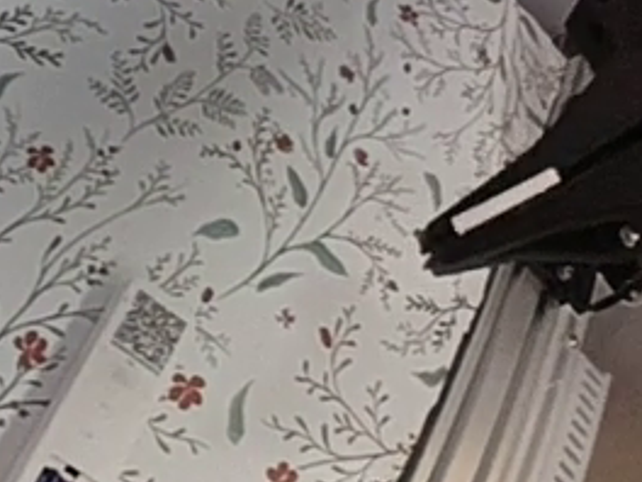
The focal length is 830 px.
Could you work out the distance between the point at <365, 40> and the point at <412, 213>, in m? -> Around 0.120 m, point to point.
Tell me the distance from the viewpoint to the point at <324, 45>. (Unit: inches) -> Roughly 19.8 in from the viewpoint.
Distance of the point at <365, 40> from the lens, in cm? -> The depth is 52.9 cm.
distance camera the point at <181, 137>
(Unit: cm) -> I'd say 40.9 cm.
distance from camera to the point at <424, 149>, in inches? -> It's about 20.8 in away.
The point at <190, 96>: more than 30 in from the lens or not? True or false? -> False.
